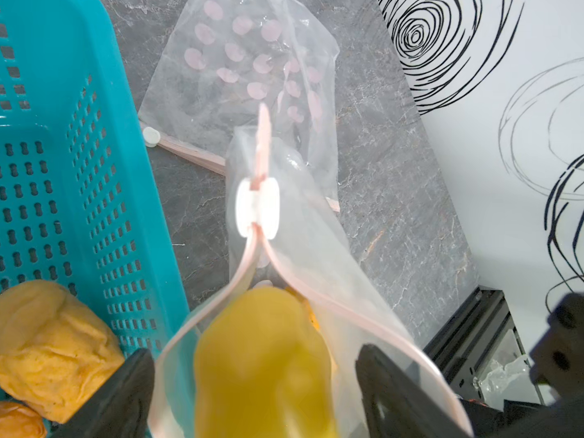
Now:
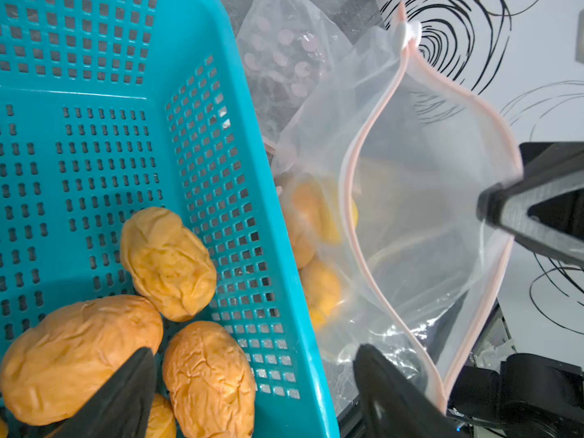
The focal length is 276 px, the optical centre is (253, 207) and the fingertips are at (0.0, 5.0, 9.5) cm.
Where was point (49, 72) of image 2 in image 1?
out of view
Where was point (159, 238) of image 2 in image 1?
[13, 339]
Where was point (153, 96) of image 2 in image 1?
[52, 121]
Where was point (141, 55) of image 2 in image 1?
[10, 74]
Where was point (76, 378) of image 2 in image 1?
out of view
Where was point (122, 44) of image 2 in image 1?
out of view
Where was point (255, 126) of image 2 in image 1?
[141, 171]
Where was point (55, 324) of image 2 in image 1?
out of view
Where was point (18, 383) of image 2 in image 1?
out of view
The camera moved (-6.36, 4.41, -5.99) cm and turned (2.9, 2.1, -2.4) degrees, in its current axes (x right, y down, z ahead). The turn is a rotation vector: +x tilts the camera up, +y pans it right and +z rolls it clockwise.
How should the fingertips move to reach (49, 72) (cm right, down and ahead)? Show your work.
Same point in image 1: out of view, so can't triangulate
Estimated depth ~ 21.6 cm
Right of the camera ~ -16.0 cm
Down from the camera ~ -9.9 cm
From the fingertips = (right, down, depth) - fingertips = (-16.0, -9.9, 21.6) - (0.0, 5.0, 9.5) = (-16.0, -14.9, 12.1) cm
Would closing now pinch that exact spot? no
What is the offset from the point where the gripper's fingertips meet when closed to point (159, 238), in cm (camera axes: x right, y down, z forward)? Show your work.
Same point in image 1: (13, 339)
Lens distortion: small
With the camera's turn undone = (13, 339) rotated by (-2.9, -2.1, 2.4) degrees = (-18, 350)
Disparity in x = -18 - 159 = -177 px
Pixels from centre = -18 - 253 = -271 px
Depth = (focal length * move right - pixels from centre * move ahead) / disparity = (276 * (-6.36) - (-271) * (-5.99)) / (-177) = (-1755.36 - 1623.29) / (-177) = -3378.65 / (-177) = 19.1 cm
Right of the camera ~ -6.6 cm
Down from the camera ~ 2.0 cm
From the fingertips = (right, down, depth) - fingertips = (-6.6, 2.0, 19.1) - (0.0, 5.0, 9.5) = (-6.6, -3.0, 9.6) cm
Would closing now pinch that exact spot? no
